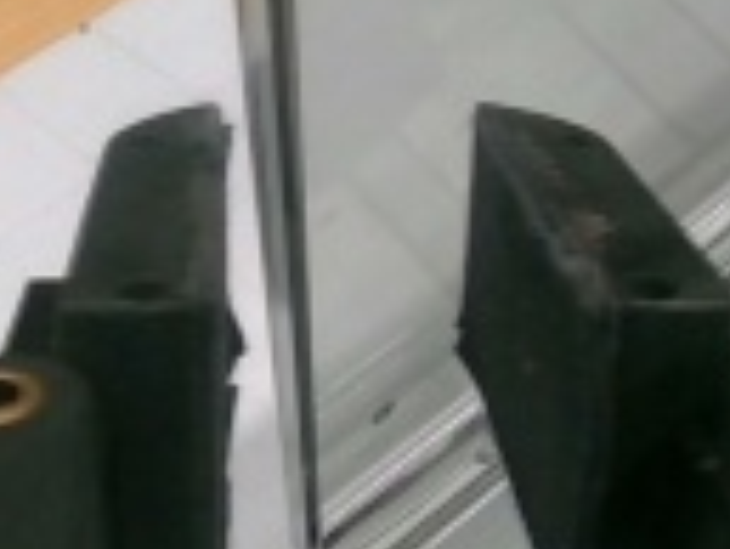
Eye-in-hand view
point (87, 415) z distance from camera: 7.3 centimeters
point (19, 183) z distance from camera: 27.3 centimeters
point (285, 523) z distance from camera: 20.7 centimeters
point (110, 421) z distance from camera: 8.0 centimeters
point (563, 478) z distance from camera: 8.6 centimeters
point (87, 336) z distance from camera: 7.9 centimeters
